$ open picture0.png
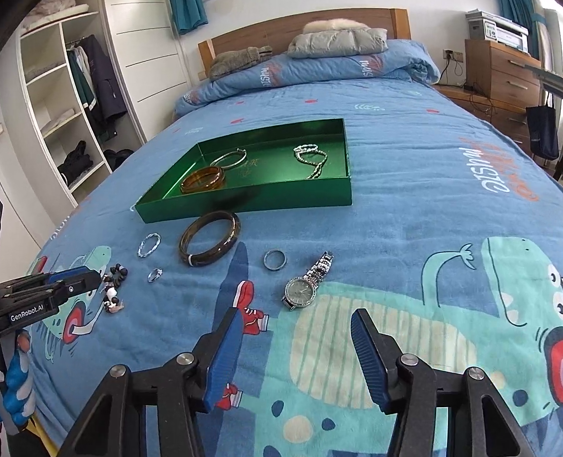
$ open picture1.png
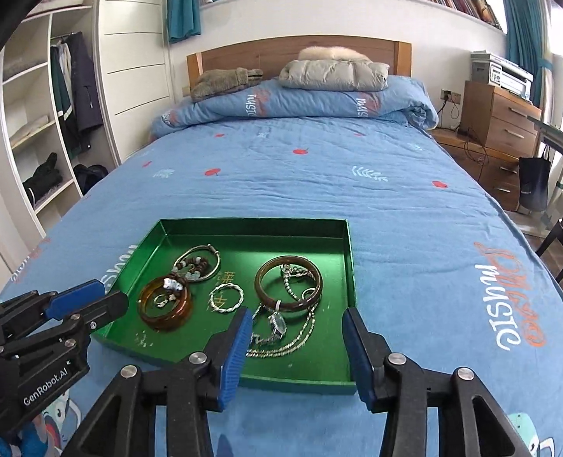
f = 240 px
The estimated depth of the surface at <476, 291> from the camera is 9.1 inches.
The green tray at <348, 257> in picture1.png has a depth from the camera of 11.0 inches.
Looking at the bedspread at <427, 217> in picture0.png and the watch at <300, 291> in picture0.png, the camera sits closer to the watch.
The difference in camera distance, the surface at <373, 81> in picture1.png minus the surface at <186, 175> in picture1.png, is 13.5 inches.
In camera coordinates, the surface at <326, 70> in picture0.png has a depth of 41.6 inches.
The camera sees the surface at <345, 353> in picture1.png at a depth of 7.9 inches.
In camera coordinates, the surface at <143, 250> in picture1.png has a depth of 12.7 inches.
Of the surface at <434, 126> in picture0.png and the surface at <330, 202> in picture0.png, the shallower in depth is the surface at <330, 202> in picture0.png.
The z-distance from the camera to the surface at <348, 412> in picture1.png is 6.1 inches.
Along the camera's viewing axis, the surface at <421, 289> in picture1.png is 9.9 inches out.
